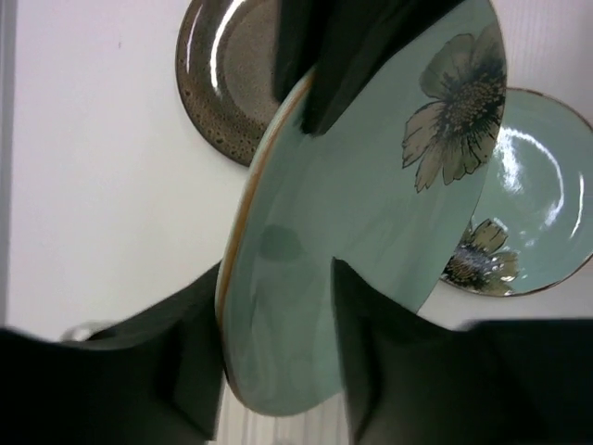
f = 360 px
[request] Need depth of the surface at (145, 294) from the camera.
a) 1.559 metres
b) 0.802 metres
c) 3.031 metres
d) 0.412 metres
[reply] d)
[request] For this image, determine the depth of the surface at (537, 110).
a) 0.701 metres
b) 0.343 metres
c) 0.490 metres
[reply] b)
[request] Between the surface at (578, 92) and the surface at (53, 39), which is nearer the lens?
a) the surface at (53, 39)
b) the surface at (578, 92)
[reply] b)
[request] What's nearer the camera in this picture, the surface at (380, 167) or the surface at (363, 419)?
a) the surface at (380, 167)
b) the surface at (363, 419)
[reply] b)
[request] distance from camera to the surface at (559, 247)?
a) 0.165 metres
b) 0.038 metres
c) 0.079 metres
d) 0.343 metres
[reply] d)
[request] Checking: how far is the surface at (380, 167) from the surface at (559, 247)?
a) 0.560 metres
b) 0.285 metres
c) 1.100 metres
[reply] b)
